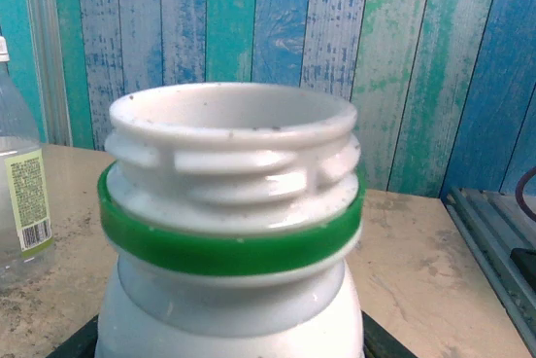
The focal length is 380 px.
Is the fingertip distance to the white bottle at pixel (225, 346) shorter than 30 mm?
nope
